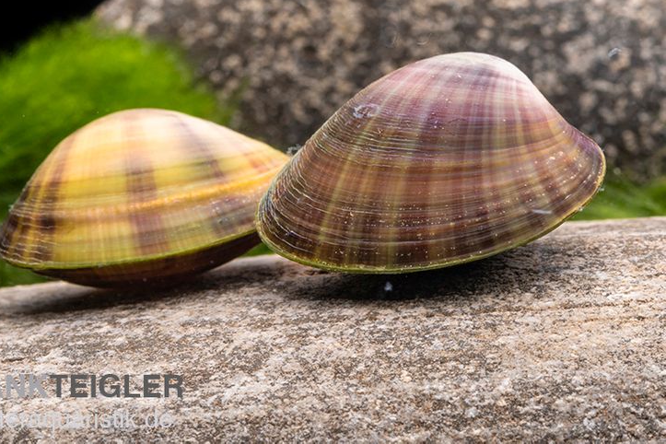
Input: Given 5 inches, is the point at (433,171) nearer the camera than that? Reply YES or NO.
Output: YES
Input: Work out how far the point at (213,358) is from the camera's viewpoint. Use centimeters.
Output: 8.5 centimeters or so.
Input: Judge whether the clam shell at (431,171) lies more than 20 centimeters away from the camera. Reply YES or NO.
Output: NO
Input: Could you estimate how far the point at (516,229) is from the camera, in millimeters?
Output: Estimated at 86 millimeters.
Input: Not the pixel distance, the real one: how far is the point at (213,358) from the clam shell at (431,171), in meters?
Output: About 0.024 meters.
